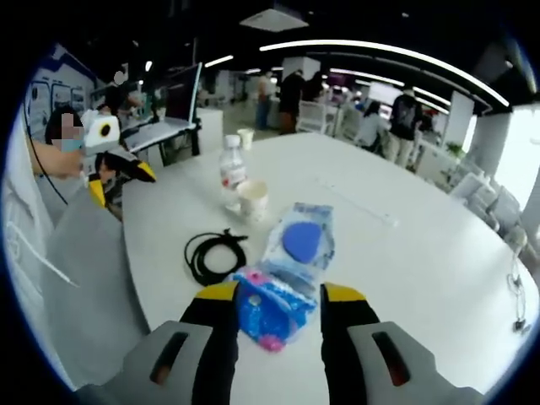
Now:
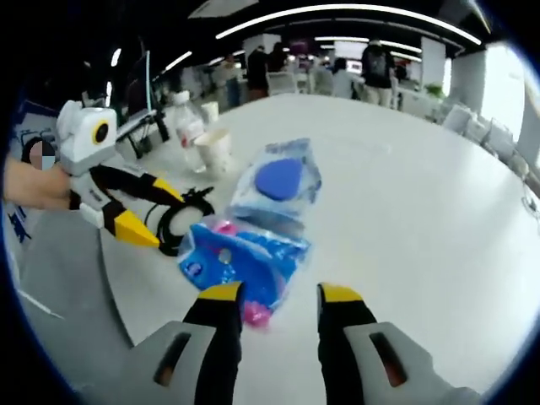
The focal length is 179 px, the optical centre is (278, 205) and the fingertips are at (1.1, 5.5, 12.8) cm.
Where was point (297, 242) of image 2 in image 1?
[308, 299]
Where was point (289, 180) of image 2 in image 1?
[309, 244]
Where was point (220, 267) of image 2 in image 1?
[250, 307]
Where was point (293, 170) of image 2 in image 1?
[313, 235]
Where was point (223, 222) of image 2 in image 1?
[254, 271]
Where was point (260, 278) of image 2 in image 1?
[278, 318]
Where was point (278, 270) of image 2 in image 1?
[294, 319]
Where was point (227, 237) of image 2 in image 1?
[258, 287]
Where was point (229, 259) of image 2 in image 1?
[257, 302]
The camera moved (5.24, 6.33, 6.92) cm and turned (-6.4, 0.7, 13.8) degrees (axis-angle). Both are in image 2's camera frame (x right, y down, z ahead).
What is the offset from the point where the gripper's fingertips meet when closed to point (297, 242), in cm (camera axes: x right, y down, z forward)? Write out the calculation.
Same point in image 1: (308, 299)
Lens distortion: too large to triangulate
Depth ≈ 19.8 cm
Right of the camera = (x − centre x) × depth ÷ focal length = (297 − 278) × 19.8 ÷ 179 = 2.1 cm
Down from the camera = (y − centre y) × depth ÷ focal length = (242 − 205) × 19.8 ÷ 179 = 4.1 cm
From the fingertips = (right, down, depth) − fingertips = (2.1, 4.1, 19.8) − (1.1, 5.5, 12.8) = (1.0, -1.4, 7.0) cm
Between the fingers? no
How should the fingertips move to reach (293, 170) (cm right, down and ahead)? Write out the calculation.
Same point in image 1: (313, 235)
Lens distortion: small
Without the rotation = (313, 235) rotated by (6.4, -0.7, -13.8) degrees = (314, 206)
Parallax in y = 206 − 170 = 36 px
Pixels from centre = 206 − 205 = 1 px
Depth = (focal length × move down − pixels from centre × move ahead) ÷ parallax = (179 × 6.33 − 1 × 6.92) ÷ 36 = (1133.07 − 6.92) ÷ 36 = 1126.15 ÷ 36 = 31.3 cm
Right of the camera ≈ 2.5 cm
Down from the camera ≈ -6.3 cm
From the fingertips = (right, down, depth) − fingertips = (2.5, -6.3, 31.3) − (1.1, 5.5, 12.8) = (1.4, -11.8, 18.5) cm
Between the fingers? no
